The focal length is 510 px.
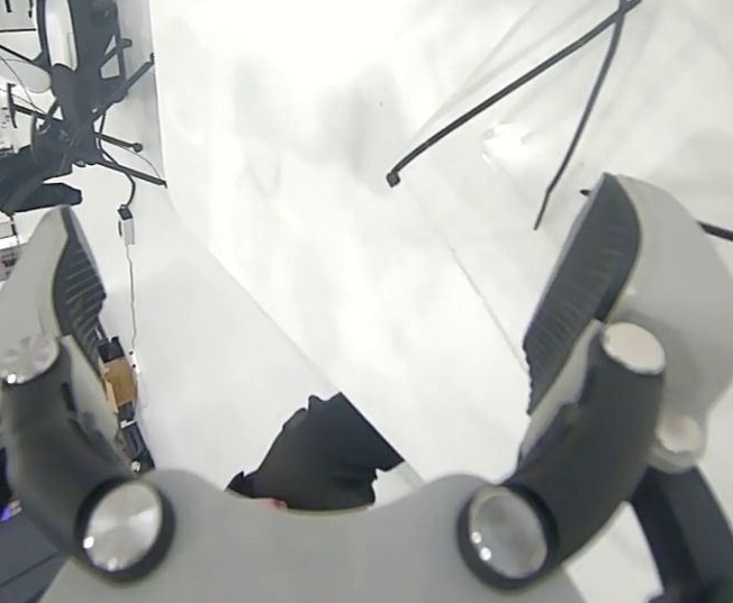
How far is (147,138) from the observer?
2478mm

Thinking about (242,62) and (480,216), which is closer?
(480,216)

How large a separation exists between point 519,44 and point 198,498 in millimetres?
162

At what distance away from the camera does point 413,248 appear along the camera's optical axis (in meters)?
0.242

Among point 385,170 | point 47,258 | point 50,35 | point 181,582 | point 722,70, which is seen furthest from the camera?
point 50,35

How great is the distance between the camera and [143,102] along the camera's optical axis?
7.841 feet

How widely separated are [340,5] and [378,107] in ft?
0.181

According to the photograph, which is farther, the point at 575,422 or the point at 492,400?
the point at 492,400

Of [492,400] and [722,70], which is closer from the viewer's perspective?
[722,70]

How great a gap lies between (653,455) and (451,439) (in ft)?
0.628

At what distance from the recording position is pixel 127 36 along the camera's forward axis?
223.3 centimetres

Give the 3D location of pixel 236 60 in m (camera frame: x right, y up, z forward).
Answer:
(-0.089, 0.165, 0.307)

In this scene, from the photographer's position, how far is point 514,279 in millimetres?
204

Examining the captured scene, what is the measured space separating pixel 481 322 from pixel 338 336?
116 millimetres

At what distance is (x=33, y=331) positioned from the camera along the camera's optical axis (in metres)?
0.084

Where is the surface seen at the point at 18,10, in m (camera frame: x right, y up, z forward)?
(-2.034, 1.669, 2.411)

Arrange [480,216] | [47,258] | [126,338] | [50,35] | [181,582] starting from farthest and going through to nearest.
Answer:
[126,338] > [50,35] > [480,216] > [47,258] > [181,582]

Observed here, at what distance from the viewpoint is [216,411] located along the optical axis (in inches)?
115.90

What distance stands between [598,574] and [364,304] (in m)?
0.144

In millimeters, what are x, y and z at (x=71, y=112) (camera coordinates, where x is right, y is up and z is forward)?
(-1393, 877, 2088)

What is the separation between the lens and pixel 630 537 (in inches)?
8.32

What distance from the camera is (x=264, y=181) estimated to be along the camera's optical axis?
12.98 inches
